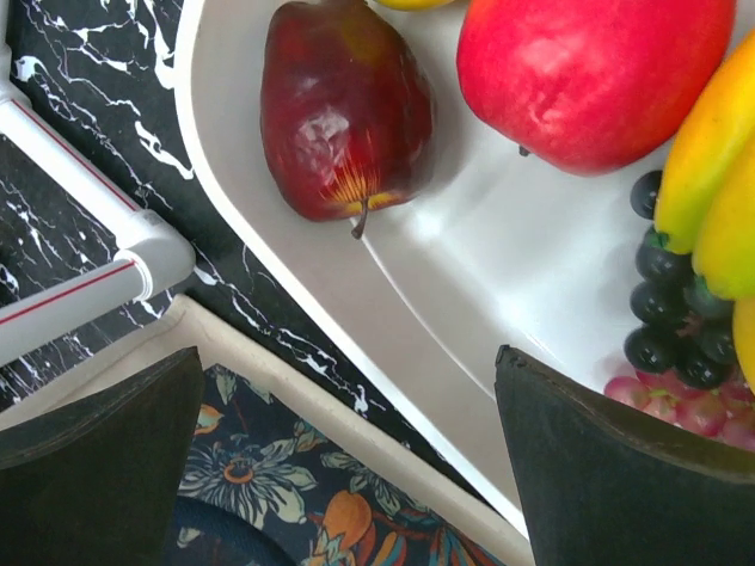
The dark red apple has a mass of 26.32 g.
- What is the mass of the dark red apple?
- 26.32 g
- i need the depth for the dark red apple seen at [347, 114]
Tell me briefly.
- 18.4cm.
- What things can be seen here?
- A dark red apple, a brighter red fruit, yellow bananas, black and pink grapes, a white tray, a white pipe-like frame, a floral-patterned surface with a pale rim, and two dark gripper fingers.
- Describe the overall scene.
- A gripper with two dark fingers is held over a white tray of fruit that looks artificial. The tray sits on a black surface with white marbling. Next to it are a white pipe-like frame and a pale-rimmed item with a dark floral pattern.
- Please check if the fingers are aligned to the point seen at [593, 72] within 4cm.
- Nope
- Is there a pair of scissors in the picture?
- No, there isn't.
